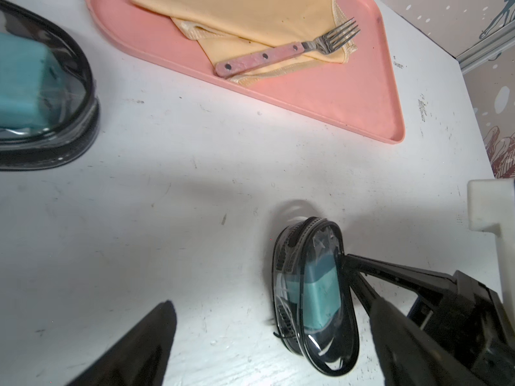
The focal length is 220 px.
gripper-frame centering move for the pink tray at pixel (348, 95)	103 mm right, 60 mm up.
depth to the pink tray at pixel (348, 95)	296 mm.
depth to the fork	295 mm.
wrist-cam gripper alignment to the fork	88 mm right, 127 mm up.
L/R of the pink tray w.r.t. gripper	Right.
